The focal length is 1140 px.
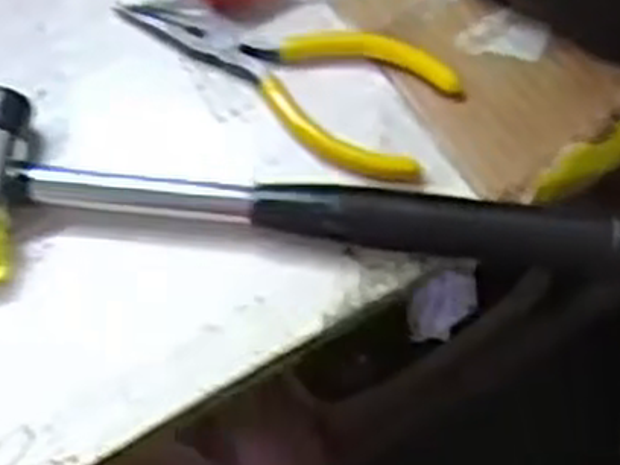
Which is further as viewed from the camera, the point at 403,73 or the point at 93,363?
the point at 403,73

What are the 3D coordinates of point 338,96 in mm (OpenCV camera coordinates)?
(10, -49, 409)

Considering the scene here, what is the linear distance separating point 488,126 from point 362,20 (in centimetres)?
6.2

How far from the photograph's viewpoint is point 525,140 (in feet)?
1.314

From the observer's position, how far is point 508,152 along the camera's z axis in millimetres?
398

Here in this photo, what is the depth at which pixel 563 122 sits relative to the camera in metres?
0.402

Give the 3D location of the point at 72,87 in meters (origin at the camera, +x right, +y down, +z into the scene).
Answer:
(-0.087, -0.053, 0.416)

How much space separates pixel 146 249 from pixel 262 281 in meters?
0.042

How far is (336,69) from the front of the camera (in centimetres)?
41.2

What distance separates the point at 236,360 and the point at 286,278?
0.032 m

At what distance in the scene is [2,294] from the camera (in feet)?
1.250

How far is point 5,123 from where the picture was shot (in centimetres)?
38.1

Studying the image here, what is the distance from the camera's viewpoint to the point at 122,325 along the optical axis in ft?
1.233

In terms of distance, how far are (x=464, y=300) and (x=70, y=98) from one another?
54.8cm

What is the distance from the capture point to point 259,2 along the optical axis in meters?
0.421

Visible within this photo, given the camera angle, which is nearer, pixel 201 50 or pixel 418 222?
pixel 418 222

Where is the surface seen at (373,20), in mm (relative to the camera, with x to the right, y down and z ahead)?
(23, -79, 419)

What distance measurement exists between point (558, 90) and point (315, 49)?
3.50 inches

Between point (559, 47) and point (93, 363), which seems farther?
point (559, 47)

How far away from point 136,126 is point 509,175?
0.134 metres

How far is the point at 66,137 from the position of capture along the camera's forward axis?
16.17 inches
